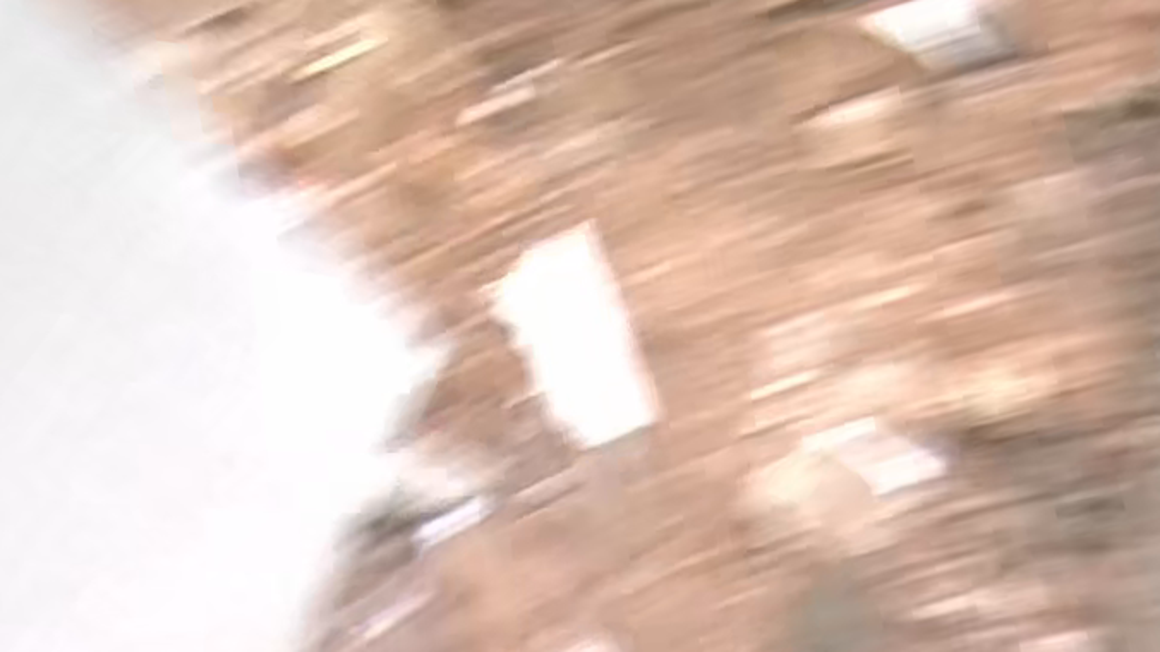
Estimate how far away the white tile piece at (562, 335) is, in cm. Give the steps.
Edge pixels: (536, 242), (618, 439)
Real size ≈ 10.8 cm
Apparent size = √((618 - 536)² + (439 - 242)²) = 213 px
Focal length ≈ 1130 px
Distance = focal length × real size / apparent size = 1130 × 10.8 / 213 = 57.3 cm
